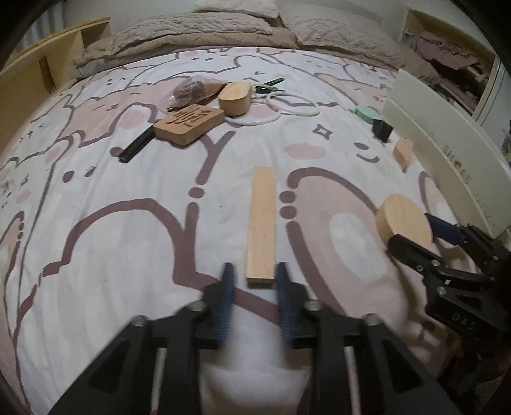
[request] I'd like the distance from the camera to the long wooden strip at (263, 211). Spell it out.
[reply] one hundred forty-two millimetres
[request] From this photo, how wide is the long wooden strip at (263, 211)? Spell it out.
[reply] eighteen millimetres
